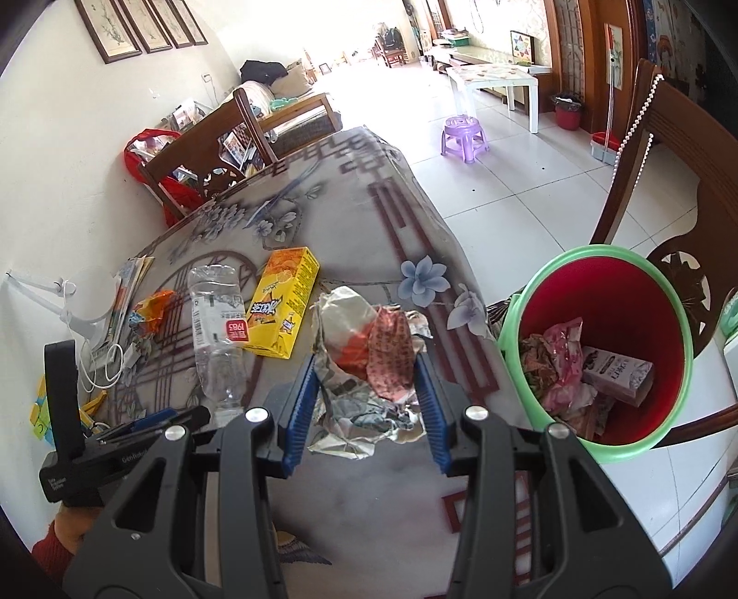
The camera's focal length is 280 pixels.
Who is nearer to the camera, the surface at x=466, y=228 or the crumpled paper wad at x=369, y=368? The crumpled paper wad at x=369, y=368 is closer.
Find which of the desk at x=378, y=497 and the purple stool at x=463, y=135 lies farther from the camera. I think the purple stool.
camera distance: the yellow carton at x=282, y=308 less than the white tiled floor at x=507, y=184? yes
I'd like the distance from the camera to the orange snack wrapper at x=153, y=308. The camera is 40.6cm from the orange snack wrapper at x=153, y=308.
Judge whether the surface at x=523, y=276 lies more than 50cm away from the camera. yes
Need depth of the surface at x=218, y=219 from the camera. I'd say 55.9cm.
